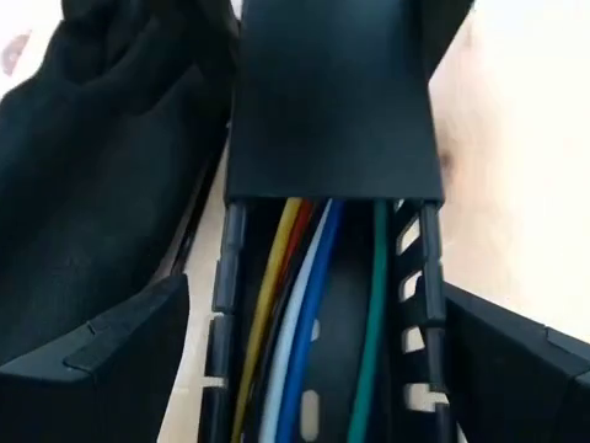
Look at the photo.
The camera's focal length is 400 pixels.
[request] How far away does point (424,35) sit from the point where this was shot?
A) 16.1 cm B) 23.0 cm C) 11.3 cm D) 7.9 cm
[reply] C
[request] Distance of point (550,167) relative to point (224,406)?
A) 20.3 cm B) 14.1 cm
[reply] B
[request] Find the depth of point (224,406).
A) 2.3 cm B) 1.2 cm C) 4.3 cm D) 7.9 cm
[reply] D
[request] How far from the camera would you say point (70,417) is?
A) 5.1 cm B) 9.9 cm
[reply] A
